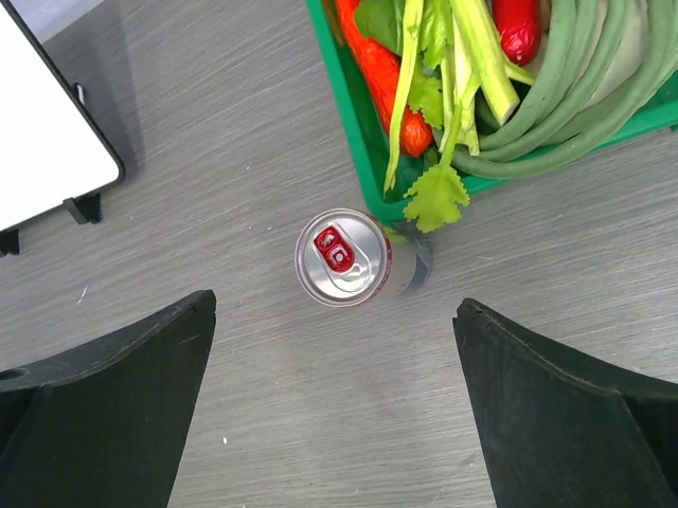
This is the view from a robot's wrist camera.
**Question:** Distance from camera to the point at column 389, row 370: does it exceed 80 centimeters? Reply YES or NO.
**Answer:** NO

**Question:** Estimate how far from the lens the point at column 55, row 447 is. Use cm.
**Answer:** 6.7 centimeters

**Question:** Let me know the depth of the point at column 116, row 95. Use cm.
**Answer:** 46.5 centimeters

**Question:** What distance is the point at column 188, row 399 from the camera at? Use cm.
**Answer:** 12.5 centimeters

**Question:** Which is nearer to the camera, would you say: the point at column 16, row 459 or the point at column 196, row 365?
**Answer:** the point at column 16, row 459

